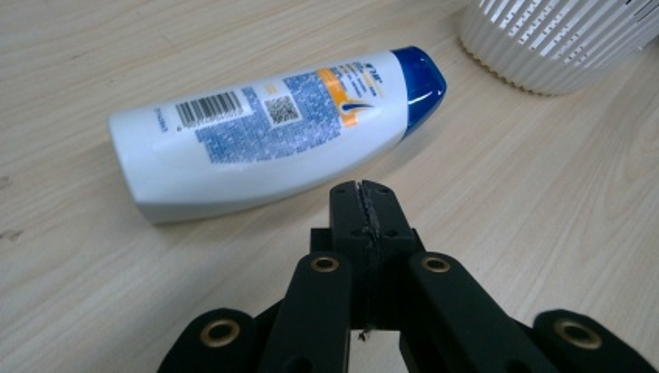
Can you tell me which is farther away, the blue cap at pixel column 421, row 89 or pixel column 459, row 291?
the blue cap at pixel column 421, row 89
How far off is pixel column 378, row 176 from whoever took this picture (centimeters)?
19.1 cm
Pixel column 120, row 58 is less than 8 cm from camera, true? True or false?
false
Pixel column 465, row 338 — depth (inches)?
2.0 in
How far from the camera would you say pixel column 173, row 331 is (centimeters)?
13.8 cm
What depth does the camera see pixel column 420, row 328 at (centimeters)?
6.8 cm
